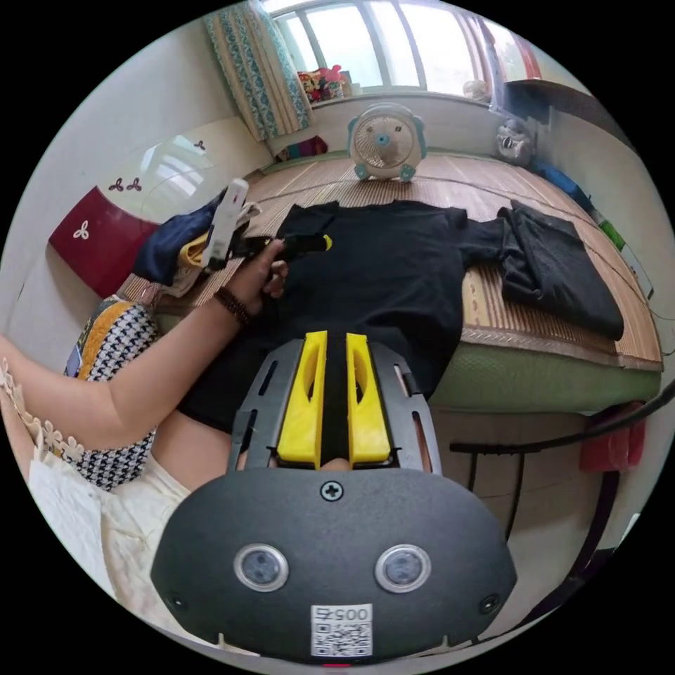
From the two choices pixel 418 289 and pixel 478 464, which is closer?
pixel 418 289

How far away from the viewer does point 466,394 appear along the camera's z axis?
0.991 feet

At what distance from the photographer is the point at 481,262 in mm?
343

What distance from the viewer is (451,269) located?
32.7cm

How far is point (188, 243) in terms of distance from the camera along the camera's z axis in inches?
17.04

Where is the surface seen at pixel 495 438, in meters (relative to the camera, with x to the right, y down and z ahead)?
(0.629, 0.394, 0.590)

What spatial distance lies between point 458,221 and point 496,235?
0.338ft

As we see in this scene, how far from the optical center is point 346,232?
475 millimetres

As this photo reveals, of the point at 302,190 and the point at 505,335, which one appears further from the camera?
the point at 302,190

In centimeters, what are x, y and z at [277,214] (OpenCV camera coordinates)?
(-24.5, -49.5, 65.9)

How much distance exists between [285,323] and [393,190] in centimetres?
64.7

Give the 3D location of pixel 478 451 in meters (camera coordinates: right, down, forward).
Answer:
(0.544, 0.435, 0.586)

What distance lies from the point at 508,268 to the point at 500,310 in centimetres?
9.8

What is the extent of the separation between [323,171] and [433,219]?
91.1cm

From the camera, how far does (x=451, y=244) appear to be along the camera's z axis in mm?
372

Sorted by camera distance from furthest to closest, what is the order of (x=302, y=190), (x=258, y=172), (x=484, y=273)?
(x=258, y=172), (x=302, y=190), (x=484, y=273)

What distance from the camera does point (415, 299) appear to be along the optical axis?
1.026ft

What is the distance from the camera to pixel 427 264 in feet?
1.18

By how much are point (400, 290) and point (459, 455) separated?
0.69 m

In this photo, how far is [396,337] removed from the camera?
0.884ft

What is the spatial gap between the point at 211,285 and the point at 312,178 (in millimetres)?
829

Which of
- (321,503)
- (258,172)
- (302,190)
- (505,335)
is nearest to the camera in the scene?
(321,503)

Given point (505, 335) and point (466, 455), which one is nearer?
point (505, 335)
